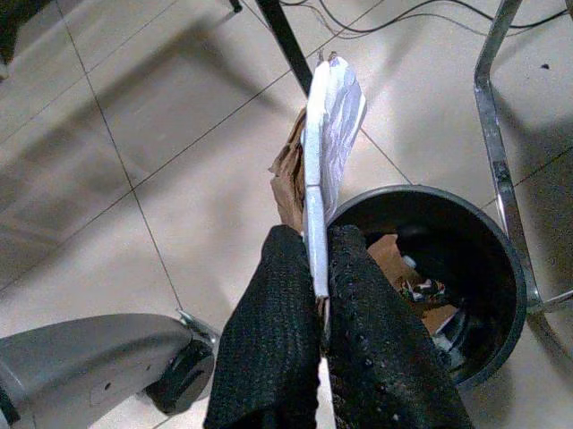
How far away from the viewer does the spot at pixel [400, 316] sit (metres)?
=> about 0.06 metres
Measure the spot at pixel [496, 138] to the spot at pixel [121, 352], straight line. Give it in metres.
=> about 0.70 metres
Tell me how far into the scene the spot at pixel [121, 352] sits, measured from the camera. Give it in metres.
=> about 0.31 metres
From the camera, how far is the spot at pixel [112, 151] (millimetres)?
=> about 1043 millimetres
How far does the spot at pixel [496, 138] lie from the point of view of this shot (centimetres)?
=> about 68 centimetres
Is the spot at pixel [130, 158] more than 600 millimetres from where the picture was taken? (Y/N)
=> Y
